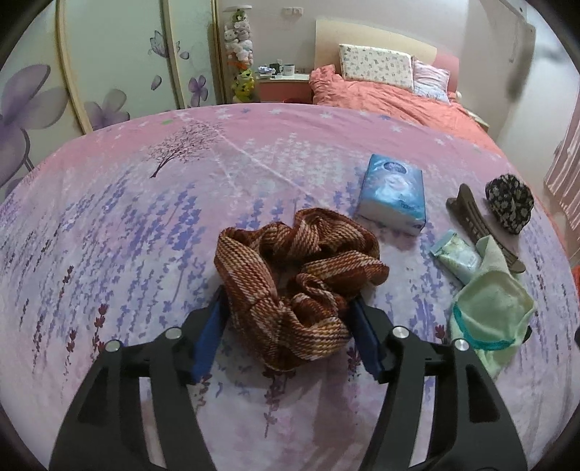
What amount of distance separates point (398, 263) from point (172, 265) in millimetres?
153

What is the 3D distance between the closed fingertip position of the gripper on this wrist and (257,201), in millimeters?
78

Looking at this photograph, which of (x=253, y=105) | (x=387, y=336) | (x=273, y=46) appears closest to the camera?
(x=387, y=336)

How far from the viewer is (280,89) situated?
59.75 inches

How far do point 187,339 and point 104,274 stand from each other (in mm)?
119

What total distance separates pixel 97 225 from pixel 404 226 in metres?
0.268

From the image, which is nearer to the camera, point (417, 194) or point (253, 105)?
point (417, 194)

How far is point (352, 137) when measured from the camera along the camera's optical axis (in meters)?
0.242

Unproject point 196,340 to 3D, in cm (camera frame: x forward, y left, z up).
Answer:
(7.1, 3.4, -3.9)

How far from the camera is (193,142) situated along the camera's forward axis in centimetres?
23.8

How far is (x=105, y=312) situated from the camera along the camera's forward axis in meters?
0.108

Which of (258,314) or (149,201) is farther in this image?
(149,201)

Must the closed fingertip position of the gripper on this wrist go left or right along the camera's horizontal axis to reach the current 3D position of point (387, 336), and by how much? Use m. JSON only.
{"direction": "right", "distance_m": 0.038}

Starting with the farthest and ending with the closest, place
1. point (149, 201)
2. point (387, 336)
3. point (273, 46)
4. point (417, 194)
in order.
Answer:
point (273, 46)
point (149, 201)
point (417, 194)
point (387, 336)

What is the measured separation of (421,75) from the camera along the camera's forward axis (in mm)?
1336

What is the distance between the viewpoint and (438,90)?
1357mm

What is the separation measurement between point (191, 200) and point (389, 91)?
69.48 inches

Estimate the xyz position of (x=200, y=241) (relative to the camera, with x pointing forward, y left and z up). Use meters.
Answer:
(0.147, 0.062, -0.004)

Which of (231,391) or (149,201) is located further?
(149,201)

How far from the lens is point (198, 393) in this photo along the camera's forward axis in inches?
3.44

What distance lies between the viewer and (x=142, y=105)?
2.665ft

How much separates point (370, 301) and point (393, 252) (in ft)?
0.140

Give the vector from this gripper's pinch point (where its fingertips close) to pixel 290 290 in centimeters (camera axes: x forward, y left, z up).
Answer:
(-2.7, -0.1, 0.9)

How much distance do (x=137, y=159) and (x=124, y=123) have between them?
0.771 ft

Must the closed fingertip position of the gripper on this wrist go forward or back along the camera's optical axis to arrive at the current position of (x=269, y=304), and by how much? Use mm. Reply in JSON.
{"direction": "back", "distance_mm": 42}

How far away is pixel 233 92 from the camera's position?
1719mm

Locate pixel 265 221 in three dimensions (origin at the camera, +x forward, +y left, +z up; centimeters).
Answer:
(15.8, 1.6, 1.0)
